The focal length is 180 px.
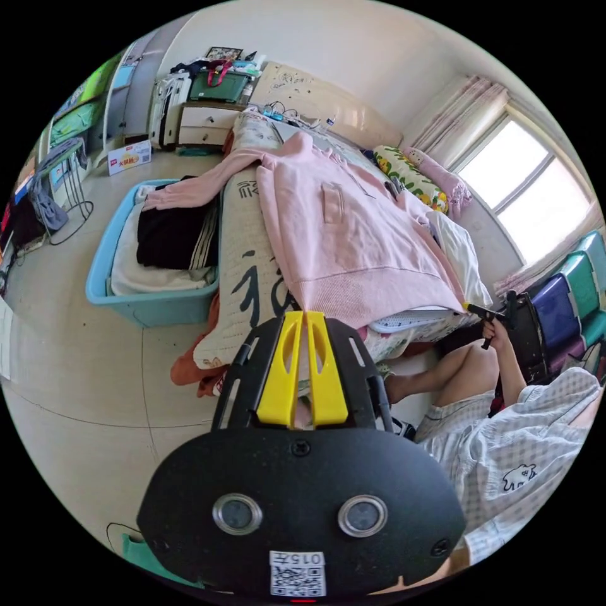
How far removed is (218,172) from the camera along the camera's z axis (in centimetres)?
39.1

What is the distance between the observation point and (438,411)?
42.8cm

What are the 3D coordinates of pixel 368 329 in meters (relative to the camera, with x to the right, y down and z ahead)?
(0.095, 0.033, 0.263)

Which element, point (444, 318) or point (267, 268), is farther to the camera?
point (444, 318)

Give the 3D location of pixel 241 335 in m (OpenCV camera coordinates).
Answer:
(-0.078, 0.032, 0.201)

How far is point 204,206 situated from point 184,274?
241 millimetres

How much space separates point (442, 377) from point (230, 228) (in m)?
0.868

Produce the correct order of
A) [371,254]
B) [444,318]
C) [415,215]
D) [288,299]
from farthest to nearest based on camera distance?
[415,215]
[444,318]
[371,254]
[288,299]

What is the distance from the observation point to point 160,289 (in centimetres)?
34.2

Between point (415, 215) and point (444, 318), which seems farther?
point (415, 215)

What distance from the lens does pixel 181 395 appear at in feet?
1.523

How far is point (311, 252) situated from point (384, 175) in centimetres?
182.9

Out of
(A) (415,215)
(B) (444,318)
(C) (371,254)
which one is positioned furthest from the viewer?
(A) (415,215)

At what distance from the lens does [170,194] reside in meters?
0.416

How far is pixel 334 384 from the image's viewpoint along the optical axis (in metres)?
0.072

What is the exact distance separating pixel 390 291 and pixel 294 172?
341 mm

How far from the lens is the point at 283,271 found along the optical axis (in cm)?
21.3

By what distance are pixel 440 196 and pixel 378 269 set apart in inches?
66.88

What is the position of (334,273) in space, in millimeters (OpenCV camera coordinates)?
(39, -49, 243)

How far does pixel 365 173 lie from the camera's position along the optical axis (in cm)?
65.5

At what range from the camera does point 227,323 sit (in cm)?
21.2

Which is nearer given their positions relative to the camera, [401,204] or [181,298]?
[181,298]

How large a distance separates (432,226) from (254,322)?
771 mm
